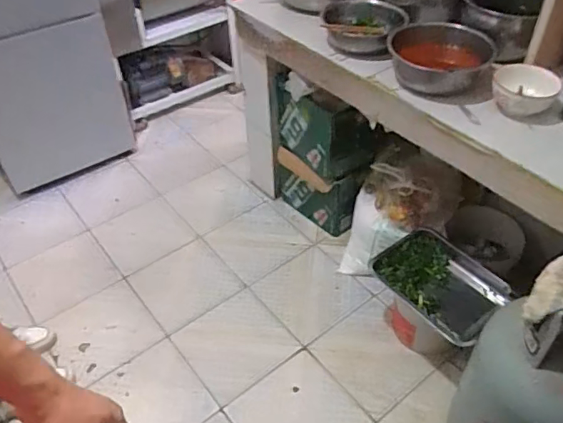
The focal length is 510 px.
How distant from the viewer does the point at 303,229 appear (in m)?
1.884

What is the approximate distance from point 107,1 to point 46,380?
1933 mm

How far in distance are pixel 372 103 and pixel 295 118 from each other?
43.4cm

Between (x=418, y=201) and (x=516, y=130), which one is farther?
(x=418, y=201)

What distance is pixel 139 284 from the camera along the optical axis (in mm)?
1797

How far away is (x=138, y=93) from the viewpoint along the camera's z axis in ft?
7.839

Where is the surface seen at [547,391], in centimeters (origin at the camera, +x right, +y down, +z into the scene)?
(47.9, 32.3, 90.8)

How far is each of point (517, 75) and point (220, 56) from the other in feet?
5.543

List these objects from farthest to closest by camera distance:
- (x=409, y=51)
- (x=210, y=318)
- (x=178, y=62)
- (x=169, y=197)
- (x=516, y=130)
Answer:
(x=178, y=62)
(x=169, y=197)
(x=210, y=318)
(x=409, y=51)
(x=516, y=130)

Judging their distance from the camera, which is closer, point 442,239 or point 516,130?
point 516,130

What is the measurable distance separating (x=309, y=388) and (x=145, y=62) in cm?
159.0

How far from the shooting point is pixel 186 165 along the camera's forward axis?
2321 millimetres

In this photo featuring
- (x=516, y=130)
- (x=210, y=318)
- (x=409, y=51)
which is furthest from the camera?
(x=210, y=318)

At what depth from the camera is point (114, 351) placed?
5.228 ft

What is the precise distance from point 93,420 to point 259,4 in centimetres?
121.5

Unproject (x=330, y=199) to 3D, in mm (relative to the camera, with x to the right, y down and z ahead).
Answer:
(171, -42, 1806)

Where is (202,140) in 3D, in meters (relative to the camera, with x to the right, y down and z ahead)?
(-0.378, -0.340, 2.474)

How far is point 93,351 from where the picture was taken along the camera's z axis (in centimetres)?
159.4

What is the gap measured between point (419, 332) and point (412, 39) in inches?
32.83

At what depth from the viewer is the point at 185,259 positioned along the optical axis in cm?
184.7

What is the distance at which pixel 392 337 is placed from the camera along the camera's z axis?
60.68 inches

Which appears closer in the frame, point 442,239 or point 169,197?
point 442,239

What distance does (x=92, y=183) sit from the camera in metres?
2.112
